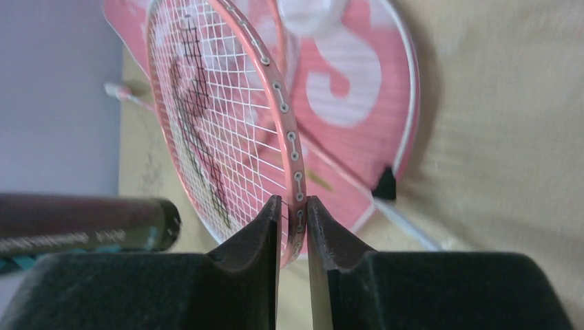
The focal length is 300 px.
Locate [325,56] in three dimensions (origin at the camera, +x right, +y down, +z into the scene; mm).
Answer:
(21, -83, 219)

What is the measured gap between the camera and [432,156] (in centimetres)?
18.6

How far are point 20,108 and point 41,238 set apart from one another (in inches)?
19.00

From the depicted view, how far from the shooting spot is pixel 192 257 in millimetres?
35

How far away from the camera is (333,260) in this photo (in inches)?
2.76

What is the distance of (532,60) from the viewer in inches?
5.85

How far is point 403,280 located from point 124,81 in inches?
27.26

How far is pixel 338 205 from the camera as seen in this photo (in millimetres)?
220

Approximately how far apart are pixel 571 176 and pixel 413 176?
7.7cm

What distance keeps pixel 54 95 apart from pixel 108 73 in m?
0.108

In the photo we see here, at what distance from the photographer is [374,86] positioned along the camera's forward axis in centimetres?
19.1

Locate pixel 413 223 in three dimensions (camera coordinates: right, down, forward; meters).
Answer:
(0.076, 0.035, 0.196)

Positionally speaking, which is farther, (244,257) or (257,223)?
(257,223)

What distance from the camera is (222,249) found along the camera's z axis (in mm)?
81

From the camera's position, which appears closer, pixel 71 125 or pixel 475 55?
pixel 475 55

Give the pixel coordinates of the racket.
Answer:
(207, 103)

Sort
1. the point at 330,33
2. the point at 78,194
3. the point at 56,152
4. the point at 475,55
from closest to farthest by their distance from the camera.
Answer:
the point at 475,55
the point at 330,33
the point at 56,152
the point at 78,194

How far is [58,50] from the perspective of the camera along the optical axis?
0.566 meters
